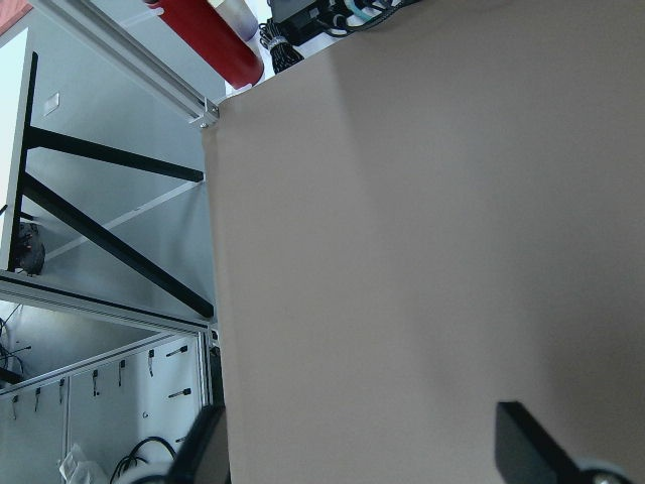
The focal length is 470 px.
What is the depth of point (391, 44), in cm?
56.3
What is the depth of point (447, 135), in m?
0.503
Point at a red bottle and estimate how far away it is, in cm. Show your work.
Location: (194, 19)
Edge pixels: (193, 49), (221, 19)
Size in pixels = √((221 − 193)² + (49 − 19)²) = 41 px
Physical size ≈ 5.8 cm
Distance = focal length × physical size ÷ size in pixels = 470 × 5.8 ÷ 41 = 66.5 cm
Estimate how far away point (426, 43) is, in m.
0.542
